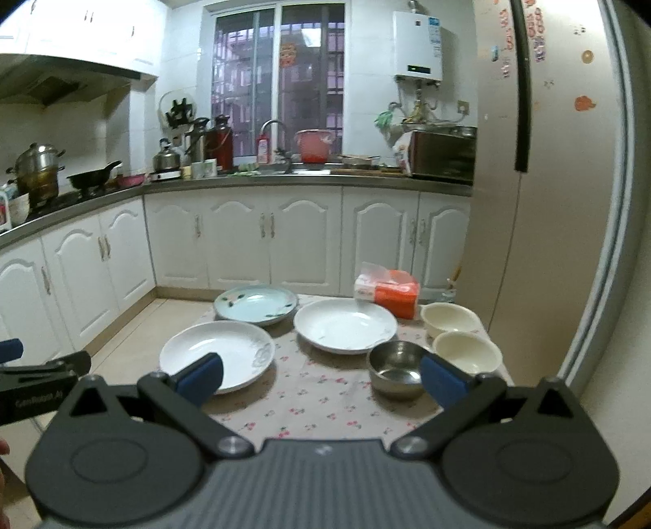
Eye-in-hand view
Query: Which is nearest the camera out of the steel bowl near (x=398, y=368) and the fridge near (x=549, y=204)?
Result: The steel bowl is the nearer one.
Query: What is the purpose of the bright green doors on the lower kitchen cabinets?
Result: The cabinet doors are white.
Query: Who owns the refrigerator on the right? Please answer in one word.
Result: Unknown
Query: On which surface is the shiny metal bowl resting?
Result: The metal bowl is resting on a table covered with a floral cloth.
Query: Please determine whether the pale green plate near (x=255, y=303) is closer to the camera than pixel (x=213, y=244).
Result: Yes.
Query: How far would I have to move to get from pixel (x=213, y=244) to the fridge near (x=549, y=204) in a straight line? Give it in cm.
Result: My estimate is 143.7 centimetres.
